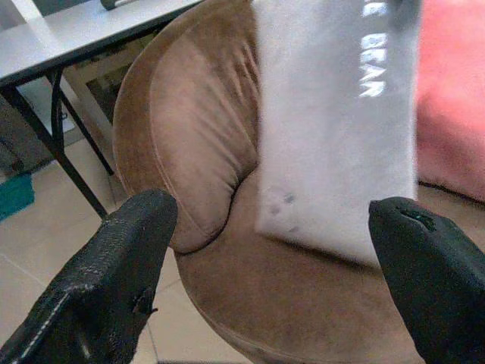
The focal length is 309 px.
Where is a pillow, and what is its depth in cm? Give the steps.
Position in the image: (340, 129)
Endpoints: (260, 133), (413, 133)
Apparent size = 413 - 260 = 153 px
True size ~ 18.0 cm
Distance from the camera = focal length * true size / apparent size = 309 * 18.0 / 153 = 36.4 cm
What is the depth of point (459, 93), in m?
0.492
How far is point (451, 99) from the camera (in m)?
0.495
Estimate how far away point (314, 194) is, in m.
0.385
